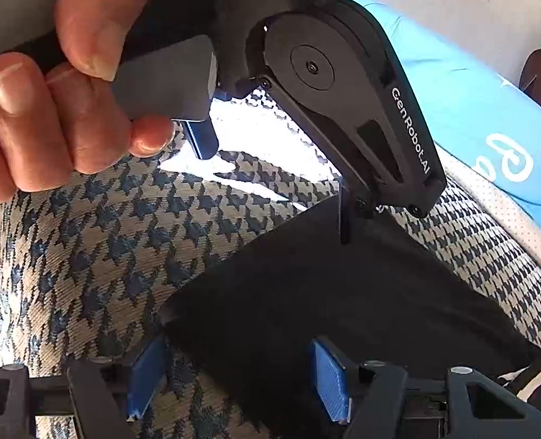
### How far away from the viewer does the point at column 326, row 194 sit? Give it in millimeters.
332 millimeters.

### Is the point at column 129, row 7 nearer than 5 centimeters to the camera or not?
No.

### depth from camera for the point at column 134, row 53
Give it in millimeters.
107 millimeters.

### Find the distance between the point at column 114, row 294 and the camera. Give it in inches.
6.8 inches.

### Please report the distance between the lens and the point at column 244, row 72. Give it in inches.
5.5 inches.

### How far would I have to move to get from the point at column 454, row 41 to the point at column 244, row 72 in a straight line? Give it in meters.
1.347 meters.

